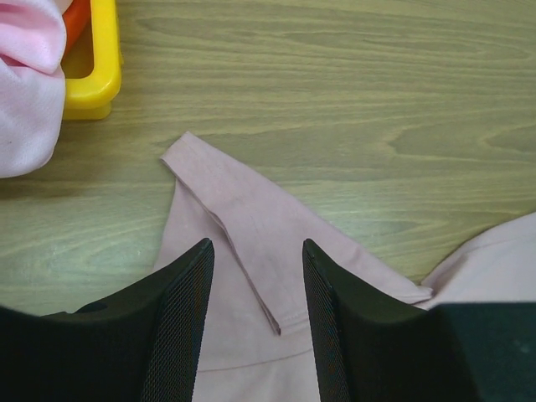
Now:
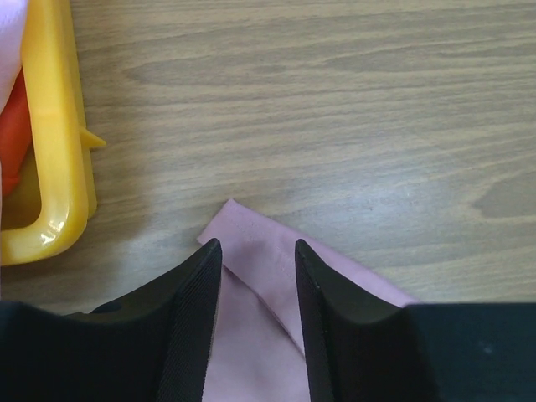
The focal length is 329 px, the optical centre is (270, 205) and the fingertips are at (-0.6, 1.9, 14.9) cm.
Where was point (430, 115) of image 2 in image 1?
[357, 79]
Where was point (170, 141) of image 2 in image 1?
[169, 72]
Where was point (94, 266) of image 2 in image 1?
[103, 156]
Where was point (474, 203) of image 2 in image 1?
[389, 142]
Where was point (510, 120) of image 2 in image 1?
[413, 89]
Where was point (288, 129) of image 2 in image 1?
[257, 76]
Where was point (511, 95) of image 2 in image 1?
[413, 73]
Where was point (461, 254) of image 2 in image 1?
[381, 177]
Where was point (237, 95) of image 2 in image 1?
[220, 48]
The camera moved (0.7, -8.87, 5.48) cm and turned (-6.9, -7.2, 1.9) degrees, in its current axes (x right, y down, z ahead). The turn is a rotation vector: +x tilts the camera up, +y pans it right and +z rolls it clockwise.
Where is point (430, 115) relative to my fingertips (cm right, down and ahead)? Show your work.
Same point in image 1: (357, 79)
Lens distortion: small
With the camera's turn undone = (357, 79) rotated by (6.9, 7.2, -1.9) degrees = (404, 20)
Shift in y = 20 − 115 = -95 px
Pixels from centre = 20 − 205 = -185 px
Depth = (focal length × move down − pixels from centre × move ahead) ÷ shift = (329 × (-8.87) − (-185) × 5.48) ÷ (-95) = (-2918.23 − (-1013.8)) ÷ (-95) = -1904.43 ÷ (-95) = 20.0 cm
Right of the camera = (x − centre x) × depth ÷ focal length = (430 − 270) × 20.0 ÷ 329 = 9.7 cm
Down from the camera = (y − centre y) × depth ÷ focal length = (115 − 205) × 20.0 ÷ 329 = -5.5 cm
From the fingertips = (right, down, depth) − fingertips = (9.7, -5.5, 20.0) − (-0.6, 1.9, 14.9) = (10.3, -7.4, 5.1) cm
Between the fingers? no
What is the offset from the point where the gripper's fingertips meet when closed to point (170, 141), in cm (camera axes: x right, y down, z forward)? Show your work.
Same point in image 1: (169, 72)
Lens distortion: small
With the camera's turn undone = (169, 72) rotated by (6.9, 7.2, -1.9) degrees = (203, 31)
Shift in y = 31 − 141 = -110 px
Pixels from centre = 31 − 205 = -174 px
Depth = (focal length × move down − pixels from centre × move ahead) ÷ shift = (329 × (-8.87) − (-174) × 5.48) ÷ (-110) = (-2918.23 − (-953.52)) ÷ (-110) = -1964.71 ÷ (-110) = 17.9 cm
Right of the camera = (x − centre x) × depth ÷ focal length = (170 − 270) × 17.9 ÷ 329 = -5.4 cm
Down from the camera = (y − centre y) × depth ÷ focal length = (141 − 205) × 17.9 ÷ 329 = -3.5 cm
From the fingertips = (right, down, depth) − fingertips = (-5.4, -3.5, 17.9) − (-0.6, 1.9, 14.9) = (-4.8, -5.4, 3.0) cm
Between the fingers? no
